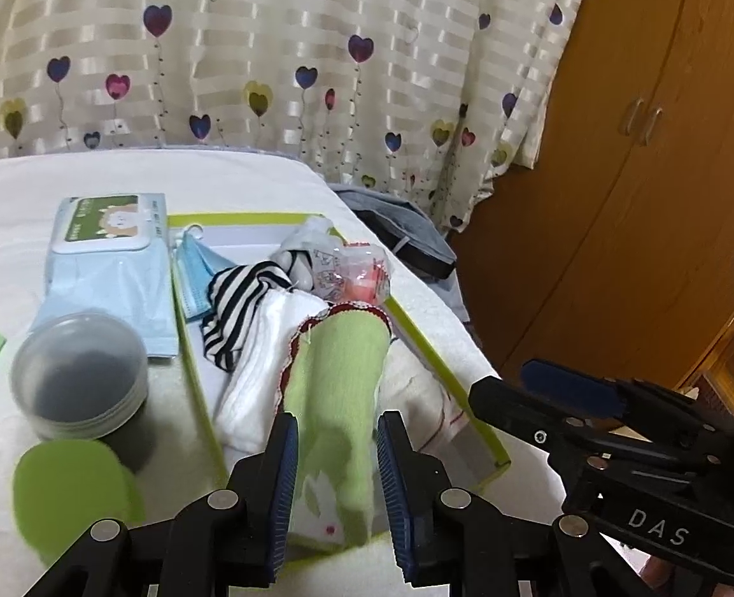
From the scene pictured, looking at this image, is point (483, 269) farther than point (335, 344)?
Yes

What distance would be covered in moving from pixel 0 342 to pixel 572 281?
40.90 inches

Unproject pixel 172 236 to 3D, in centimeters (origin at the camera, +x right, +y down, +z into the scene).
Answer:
(-16.2, -5.5, 29.8)

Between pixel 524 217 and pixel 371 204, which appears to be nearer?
pixel 371 204

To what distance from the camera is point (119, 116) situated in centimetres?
55.6

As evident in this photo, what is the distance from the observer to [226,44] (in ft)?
1.86

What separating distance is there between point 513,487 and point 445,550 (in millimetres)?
201

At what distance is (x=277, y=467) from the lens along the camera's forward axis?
3.51 inches

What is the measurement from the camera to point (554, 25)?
2.361 feet

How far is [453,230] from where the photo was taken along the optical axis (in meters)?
1.16

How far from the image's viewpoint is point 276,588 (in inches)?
5.60

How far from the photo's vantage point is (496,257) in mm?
1068

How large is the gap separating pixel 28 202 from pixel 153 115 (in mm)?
397

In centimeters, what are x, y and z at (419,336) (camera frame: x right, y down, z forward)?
(3.7, 2.6, 27.3)

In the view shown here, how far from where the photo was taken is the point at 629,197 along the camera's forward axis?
0.73 metres

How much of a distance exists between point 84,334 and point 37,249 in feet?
0.65

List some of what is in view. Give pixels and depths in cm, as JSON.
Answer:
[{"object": "white cloth", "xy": [266, 361], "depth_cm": 20.8}, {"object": "green sock", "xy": [336, 393], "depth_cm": 16.4}, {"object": "blue face mask", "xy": [196, 285], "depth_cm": 24.4}, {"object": "lidded jar", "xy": [81, 374], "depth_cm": 13.8}]

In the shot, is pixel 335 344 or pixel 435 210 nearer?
pixel 335 344
